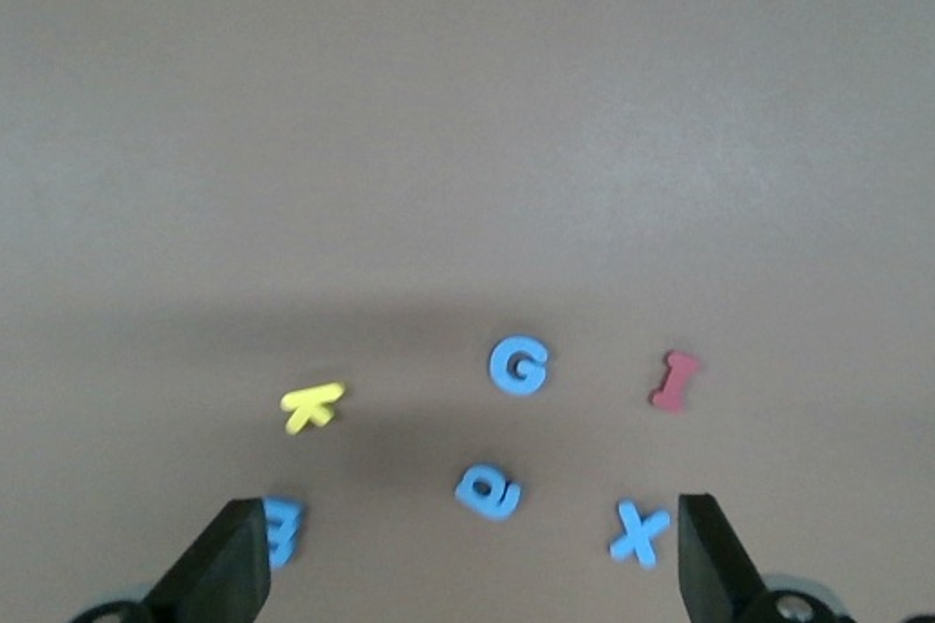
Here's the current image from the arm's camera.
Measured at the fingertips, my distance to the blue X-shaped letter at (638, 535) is 25.0 centimetres.
